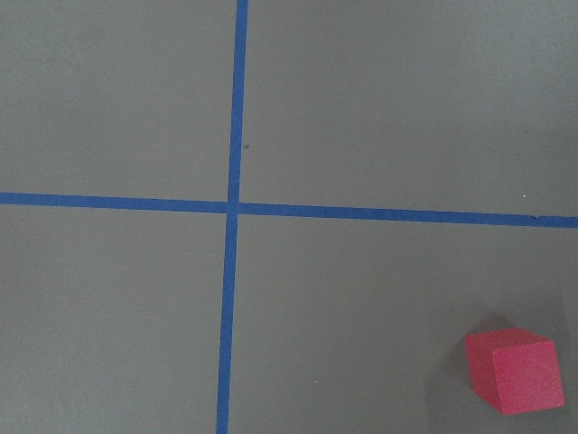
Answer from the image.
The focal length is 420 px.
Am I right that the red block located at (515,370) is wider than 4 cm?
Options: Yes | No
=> Yes
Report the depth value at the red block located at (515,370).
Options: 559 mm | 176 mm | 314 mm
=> 314 mm
